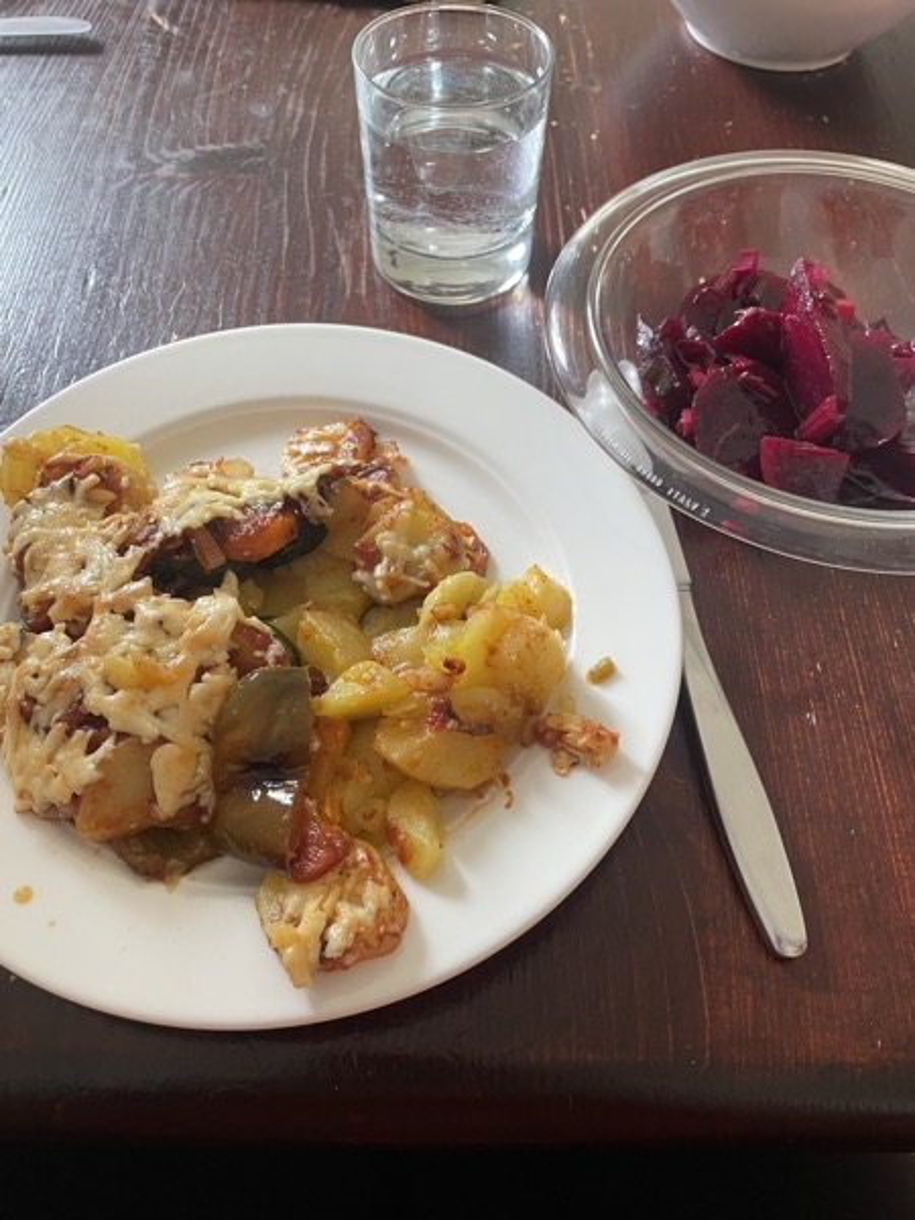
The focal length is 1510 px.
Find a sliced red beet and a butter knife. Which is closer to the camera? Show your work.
Sliced red beet: at (814, 340), depth: about 61.9 cm
Butter knife: at (735, 775), depth: about 54.8 cm
Comparison: 54.8 < 61.9
Closer to the camera: butter knife
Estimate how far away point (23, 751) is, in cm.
51.8
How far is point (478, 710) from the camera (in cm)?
53.0
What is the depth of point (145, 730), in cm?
51.1
